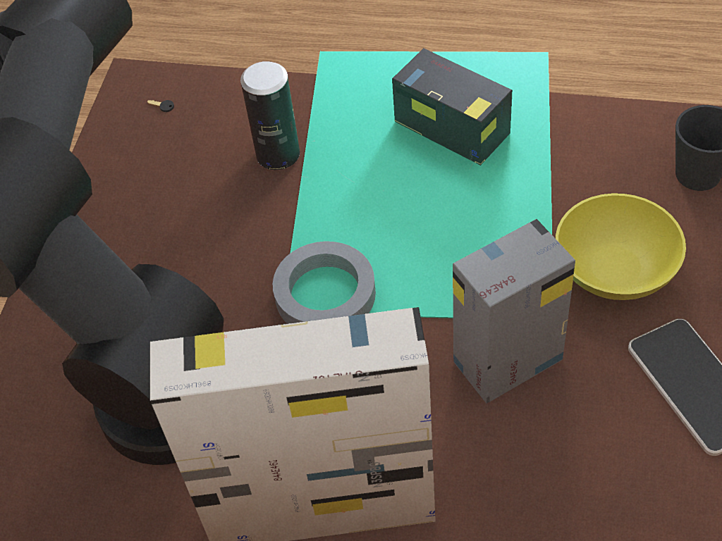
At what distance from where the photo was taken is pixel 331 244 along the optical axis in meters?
1.286

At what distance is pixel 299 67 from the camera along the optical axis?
237.9 cm

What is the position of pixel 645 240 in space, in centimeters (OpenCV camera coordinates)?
(31.3, -3.3, 127.8)

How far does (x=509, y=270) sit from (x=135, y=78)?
0.663 m

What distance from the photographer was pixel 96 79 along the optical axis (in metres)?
2.400

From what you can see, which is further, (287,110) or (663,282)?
(287,110)

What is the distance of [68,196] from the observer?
1017 mm

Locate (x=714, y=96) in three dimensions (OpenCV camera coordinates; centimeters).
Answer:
(68.5, -33.7, 225.0)

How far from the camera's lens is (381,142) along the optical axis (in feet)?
4.613

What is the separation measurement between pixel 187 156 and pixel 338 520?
0.537 metres

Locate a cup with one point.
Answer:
(701, 135)

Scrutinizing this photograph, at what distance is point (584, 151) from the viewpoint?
1378 millimetres

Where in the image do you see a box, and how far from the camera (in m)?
(301, 425), 0.935 m

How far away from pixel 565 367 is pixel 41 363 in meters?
0.557

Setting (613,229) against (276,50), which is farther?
(276,50)

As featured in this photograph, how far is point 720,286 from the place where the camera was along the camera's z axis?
4.095 ft

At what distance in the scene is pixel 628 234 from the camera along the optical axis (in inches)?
50.65

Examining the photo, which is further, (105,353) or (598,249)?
(598,249)

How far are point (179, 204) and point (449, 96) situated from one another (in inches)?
13.44
